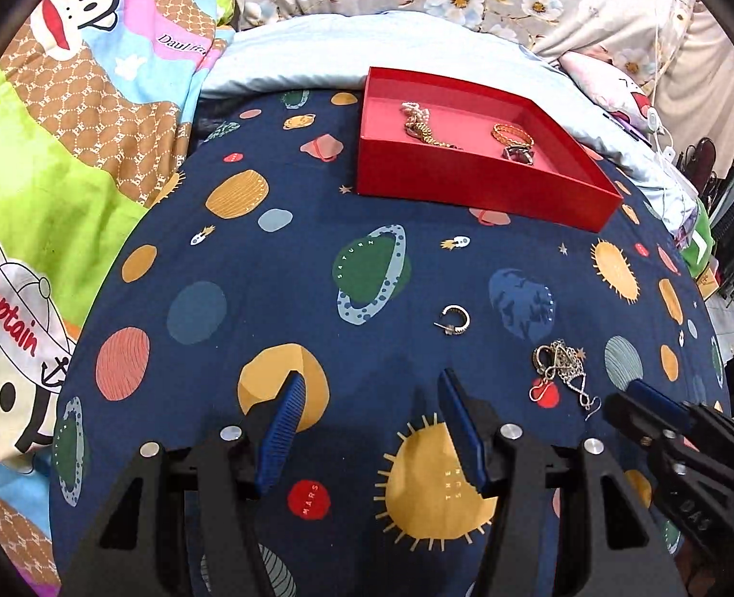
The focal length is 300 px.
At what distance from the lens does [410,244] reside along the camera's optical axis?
189 mm

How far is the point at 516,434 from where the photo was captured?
0.234 feet

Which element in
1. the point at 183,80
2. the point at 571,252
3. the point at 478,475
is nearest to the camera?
the point at 478,475

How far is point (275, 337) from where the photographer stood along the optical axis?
0.149m

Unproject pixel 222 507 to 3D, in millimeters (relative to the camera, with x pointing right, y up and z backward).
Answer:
(-32, -46, -47)

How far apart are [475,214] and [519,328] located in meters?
0.097

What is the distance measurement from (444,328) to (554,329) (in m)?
0.079

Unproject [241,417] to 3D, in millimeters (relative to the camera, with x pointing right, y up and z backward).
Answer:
(-60, -57, -125)

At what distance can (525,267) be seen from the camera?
7.43 inches

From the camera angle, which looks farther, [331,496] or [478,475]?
[331,496]

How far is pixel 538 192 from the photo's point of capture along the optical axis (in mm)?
193

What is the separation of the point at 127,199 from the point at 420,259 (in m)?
0.306

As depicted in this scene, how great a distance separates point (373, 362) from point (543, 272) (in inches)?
5.56

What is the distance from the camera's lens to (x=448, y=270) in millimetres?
180

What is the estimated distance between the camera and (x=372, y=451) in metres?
0.123

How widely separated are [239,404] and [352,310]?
0.255 ft

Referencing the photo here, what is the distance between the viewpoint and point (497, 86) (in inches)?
14.30

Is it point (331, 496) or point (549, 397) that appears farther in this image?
point (549, 397)

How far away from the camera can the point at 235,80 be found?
0.985ft

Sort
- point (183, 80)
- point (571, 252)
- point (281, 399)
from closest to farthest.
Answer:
1. point (281, 399)
2. point (571, 252)
3. point (183, 80)

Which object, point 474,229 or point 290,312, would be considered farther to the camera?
point 474,229

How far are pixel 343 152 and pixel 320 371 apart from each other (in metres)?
0.199

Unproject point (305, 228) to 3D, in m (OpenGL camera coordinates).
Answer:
(-0.042, 0.047, -0.192)
